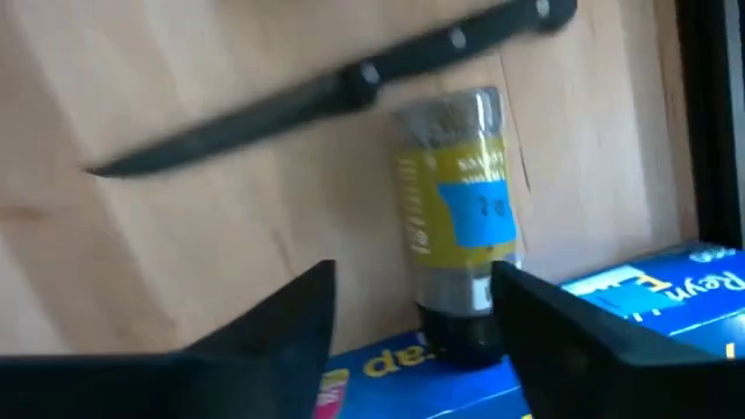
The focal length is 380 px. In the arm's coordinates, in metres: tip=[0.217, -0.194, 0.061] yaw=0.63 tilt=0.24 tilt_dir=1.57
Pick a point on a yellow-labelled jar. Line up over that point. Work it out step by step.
Yellow-labelled jar: at (453, 199)
Going straight down, the gripper lands at: (380, 226)
Gap right in the picture ≈ 0.022 m
Gap up in the picture ≈ 0.017 m
Picture right, in the arm's axes = (cos(yaw), sin(yaw)) = (cos(0.63), sin(0.63)) = (0.808, 0.589)
Picture up, in the arm's axes = (-sin(yaw), cos(yaw)) = (-0.589, 0.808)
Move = gap right · picture right + gap up · picture up = 0.022 · (0.808, 0.589) + 0.017 · (-0.589, 0.808) = (0.008, 0.027) m
Target = tip + move = (0.217, -0.194) + (0.008, 0.027) = (0.225, -0.167) m
Distance to move = √(0.008² + 0.027²) = 0.028 m
Already lined up (within 0.02 m)? 0.028 ≥ 0.02, so no
